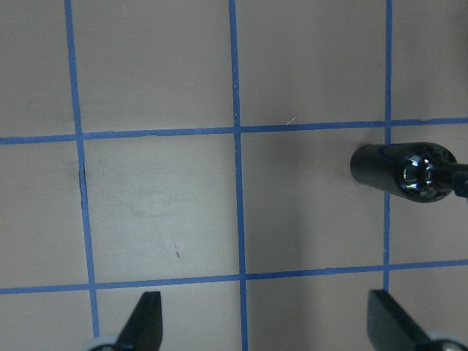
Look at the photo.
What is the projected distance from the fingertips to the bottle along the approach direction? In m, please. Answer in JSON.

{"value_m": 0.223}

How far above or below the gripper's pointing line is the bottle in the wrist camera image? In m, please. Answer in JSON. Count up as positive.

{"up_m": 0.039}

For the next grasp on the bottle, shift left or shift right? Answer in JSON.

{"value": "right"}

